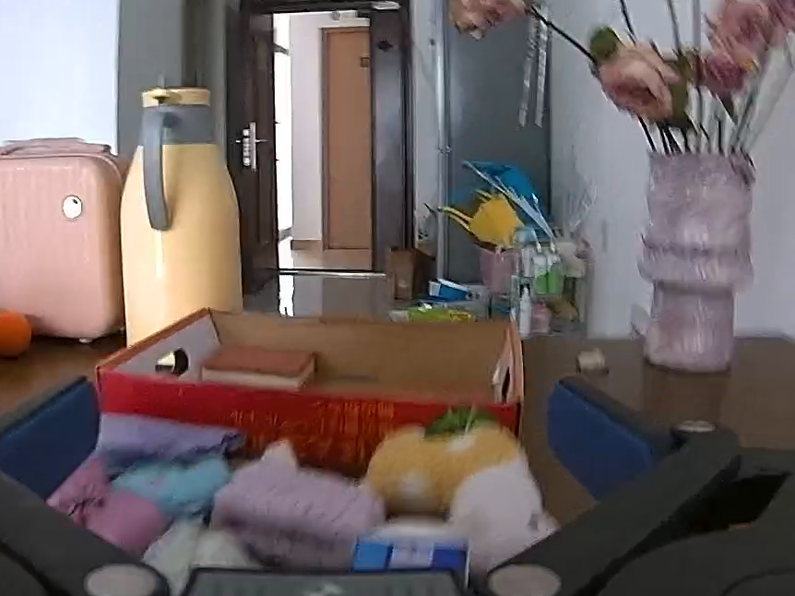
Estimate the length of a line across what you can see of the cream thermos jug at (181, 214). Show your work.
Physical span ≈ 13.6 cm
Endpoints: (120, 217), (238, 212)
Apparent span = √((238 − 120)² + (217 − 212)²) = 118 px
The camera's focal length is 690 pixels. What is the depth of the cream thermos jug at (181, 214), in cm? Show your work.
Distance from the camera = focal length × physical span / apparent span = 690 × 13.6 / 118 = 79.5 cm
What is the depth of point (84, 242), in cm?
80.4
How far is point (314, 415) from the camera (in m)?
0.481
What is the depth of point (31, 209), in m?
0.808
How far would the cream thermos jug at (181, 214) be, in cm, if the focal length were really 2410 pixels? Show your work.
Distance from the camera = focal length × physical span / apparent span = 2410 × 13.6 / 118 = 277.8 cm
